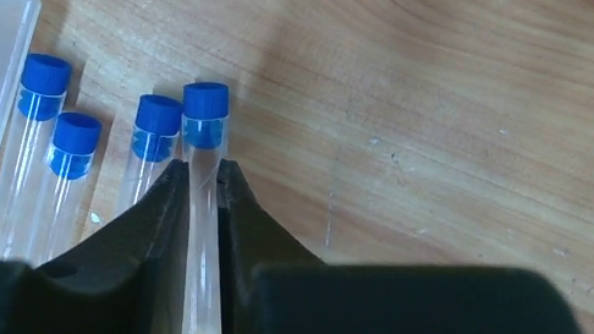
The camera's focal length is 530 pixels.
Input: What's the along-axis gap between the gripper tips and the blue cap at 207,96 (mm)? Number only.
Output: 15
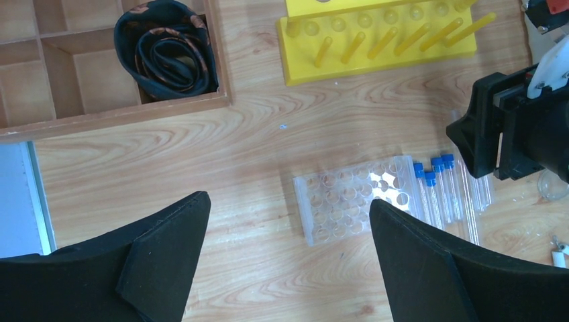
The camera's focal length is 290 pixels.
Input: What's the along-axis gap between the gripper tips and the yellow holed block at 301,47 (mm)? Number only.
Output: 235
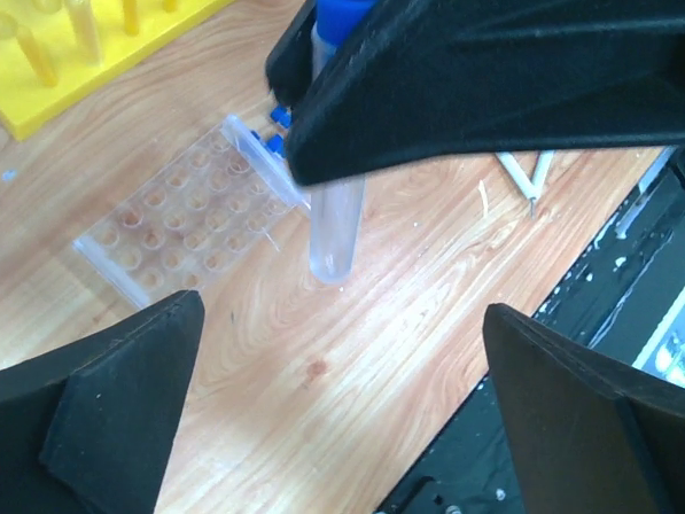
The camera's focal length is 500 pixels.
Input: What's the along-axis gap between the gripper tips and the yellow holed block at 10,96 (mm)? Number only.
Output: 182
